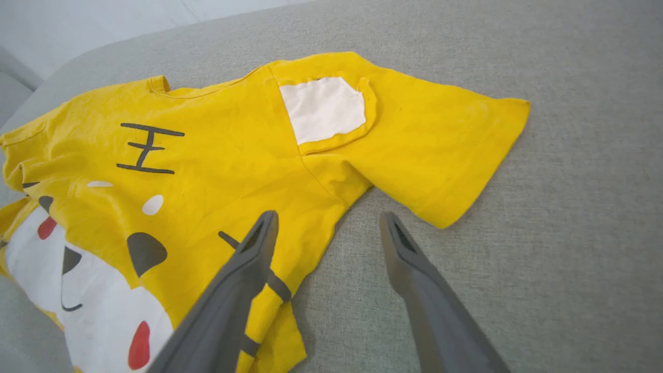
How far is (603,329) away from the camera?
0.385 ft

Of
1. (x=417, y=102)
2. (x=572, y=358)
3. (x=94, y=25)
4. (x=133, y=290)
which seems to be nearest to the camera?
(x=572, y=358)

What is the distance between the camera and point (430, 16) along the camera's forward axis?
25.6 cm

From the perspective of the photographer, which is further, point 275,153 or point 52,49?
point 52,49

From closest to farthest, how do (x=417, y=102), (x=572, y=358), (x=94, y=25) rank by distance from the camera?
(x=572, y=358) < (x=417, y=102) < (x=94, y=25)

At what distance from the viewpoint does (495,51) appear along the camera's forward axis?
209mm

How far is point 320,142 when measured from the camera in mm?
187

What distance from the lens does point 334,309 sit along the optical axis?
0.485 ft

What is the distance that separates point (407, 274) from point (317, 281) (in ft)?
0.29

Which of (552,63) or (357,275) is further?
(552,63)

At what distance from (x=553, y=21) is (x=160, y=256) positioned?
14.49 inches

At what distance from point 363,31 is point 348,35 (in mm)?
16

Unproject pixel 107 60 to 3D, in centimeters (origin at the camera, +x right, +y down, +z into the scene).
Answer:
(-35.9, -20.1, 39.6)

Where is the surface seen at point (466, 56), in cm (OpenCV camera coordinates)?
(11.4, -10.8, 21.2)

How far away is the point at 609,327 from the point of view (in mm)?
117

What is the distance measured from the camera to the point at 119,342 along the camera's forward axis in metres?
0.14

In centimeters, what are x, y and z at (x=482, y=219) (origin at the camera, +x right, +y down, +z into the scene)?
(8.9, 2.0, 14.9)

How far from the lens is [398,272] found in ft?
0.27

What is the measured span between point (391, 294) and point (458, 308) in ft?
0.27

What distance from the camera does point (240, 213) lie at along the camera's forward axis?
0.17m

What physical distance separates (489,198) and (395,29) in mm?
194

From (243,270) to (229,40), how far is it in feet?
1.11

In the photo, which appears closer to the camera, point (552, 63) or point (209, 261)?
point (209, 261)
